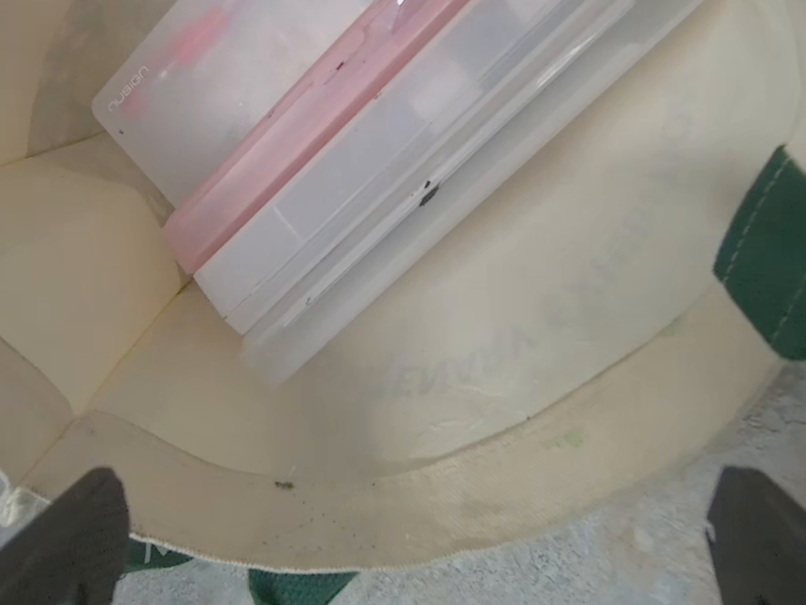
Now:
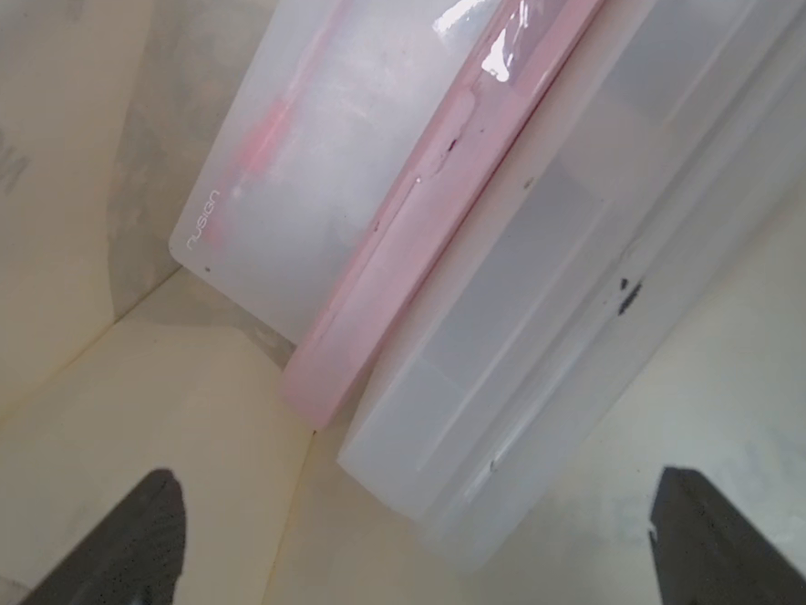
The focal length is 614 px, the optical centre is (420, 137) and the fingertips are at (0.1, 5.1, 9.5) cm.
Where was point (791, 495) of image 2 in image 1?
[514, 367]
